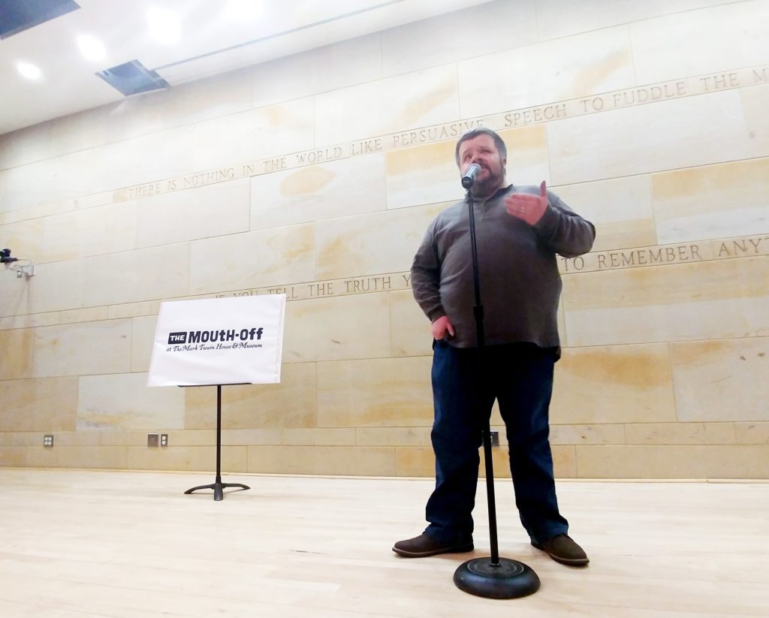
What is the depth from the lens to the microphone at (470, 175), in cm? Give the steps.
Edge pixels: (476, 163), (464, 188)
Real size across the line of sight ≈ 7.9 cm
Apparent size = √((476 - 464)² + (188 - 163)²) = 28 px
Focal length ≈ 500 px
Distance from the camera = focal length × real size / apparent size = 500 × 7.9 / 28 = 141.1 cm
